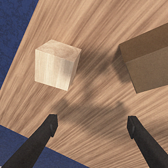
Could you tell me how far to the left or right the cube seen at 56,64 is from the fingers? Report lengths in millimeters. The left-right offset of the cube seen at 56,64 with respect to the end effector is 45 millimeters left.
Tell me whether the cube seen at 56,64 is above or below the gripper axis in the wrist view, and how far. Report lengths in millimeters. To bring the jaws onto the cube seen at 56,64 vertically in the wrist view, the gripper should travel 76 millimeters up.
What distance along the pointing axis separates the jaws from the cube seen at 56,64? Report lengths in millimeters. The gripper's remaining advance to be level with the cube seen at 56,64 is 9 millimeters.
